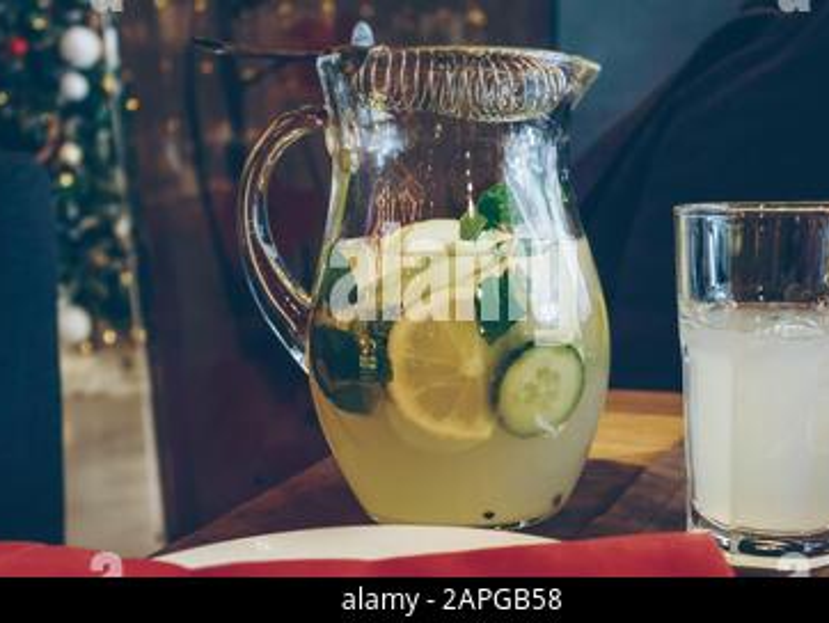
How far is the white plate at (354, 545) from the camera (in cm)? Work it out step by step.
Opposite edges: (155, 557), (556, 540)
Physical span ≈ 18.1 cm
Span in pixels = sqrt((556 - 155)^2 + (557 - 540)^2) = 401 px
Focal length ≈ 1090 px
Depth = focal length * physical span / span in pixels = 1090 * 18.1 / 401 = 49.2 cm
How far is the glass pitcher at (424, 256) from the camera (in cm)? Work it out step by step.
Opposite edges: (439, 45), (439, 526)
Physical span ≈ 26.2 cm
Span in pixels = 526 - 45 = 481 px
Depth = focal length * physical span / span in pixels = 1090 * 26.2 / 481 = 59.4 cm
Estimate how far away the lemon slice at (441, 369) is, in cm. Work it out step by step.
Opposite edges: (453, 311), (453, 440)
Physical span ≈ 6.8 cm
Span in pixels = 440 - 311 = 129 px
Depth = focal length * physical span / span in pixels = 1090 * 6.8 / 129 = 57.5 cm
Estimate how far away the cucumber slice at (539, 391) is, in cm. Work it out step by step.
Opposite edges: (539, 346), (539, 434)
Physical span ≈ 4.7 cm
Span in pixels = 434 - 346 = 88 px
Depth = focal length * physical span / span in pixels = 1090 * 4.7 / 88 = 58.2 cm
